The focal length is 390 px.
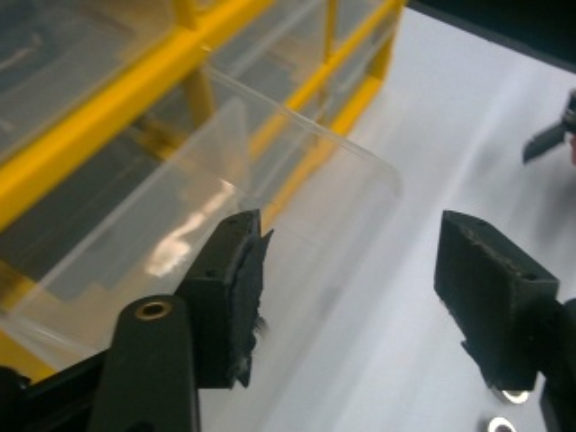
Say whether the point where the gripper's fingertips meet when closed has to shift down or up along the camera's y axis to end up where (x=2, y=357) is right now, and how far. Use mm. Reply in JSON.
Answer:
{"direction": "down", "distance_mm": 44}

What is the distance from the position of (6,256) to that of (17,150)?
0.339 ft

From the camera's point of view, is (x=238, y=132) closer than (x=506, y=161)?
Yes

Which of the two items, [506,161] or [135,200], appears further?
[506,161]

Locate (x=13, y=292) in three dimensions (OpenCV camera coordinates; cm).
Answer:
(-13.1, 3.7, 19.6)

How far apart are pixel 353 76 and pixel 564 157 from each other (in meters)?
0.26

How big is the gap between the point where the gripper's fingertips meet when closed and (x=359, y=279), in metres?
0.23

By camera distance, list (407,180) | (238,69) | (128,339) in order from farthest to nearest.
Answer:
(407,180) → (238,69) → (128,339)

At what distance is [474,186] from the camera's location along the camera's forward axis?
15.16 inches

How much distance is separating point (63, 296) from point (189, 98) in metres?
0.10

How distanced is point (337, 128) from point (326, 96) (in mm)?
87

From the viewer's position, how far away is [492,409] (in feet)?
0.93

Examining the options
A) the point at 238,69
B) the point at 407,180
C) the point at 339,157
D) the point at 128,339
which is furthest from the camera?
the point at 407,180

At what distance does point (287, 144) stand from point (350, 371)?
202 millimetres

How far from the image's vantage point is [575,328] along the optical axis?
2.30 inches

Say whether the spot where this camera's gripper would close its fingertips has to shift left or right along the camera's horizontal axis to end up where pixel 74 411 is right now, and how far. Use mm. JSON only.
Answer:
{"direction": "left", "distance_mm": 52}

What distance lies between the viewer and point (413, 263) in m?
0.34

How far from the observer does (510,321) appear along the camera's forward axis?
6.9 cm

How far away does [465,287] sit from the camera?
0.08m

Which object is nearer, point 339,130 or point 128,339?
point 128,339

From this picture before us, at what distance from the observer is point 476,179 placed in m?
0.39

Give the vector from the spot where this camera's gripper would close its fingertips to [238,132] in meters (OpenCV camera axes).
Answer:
(-0.041, -0.046, 0.070)

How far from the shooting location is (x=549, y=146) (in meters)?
0.32

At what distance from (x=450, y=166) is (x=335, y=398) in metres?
0.26

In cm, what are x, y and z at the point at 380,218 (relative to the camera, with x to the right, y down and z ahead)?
(3.5, 0.1, 14.5)

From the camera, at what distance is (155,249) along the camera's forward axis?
0.577ft

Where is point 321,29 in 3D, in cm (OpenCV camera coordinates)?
(2.3, -12.4, 25.8)
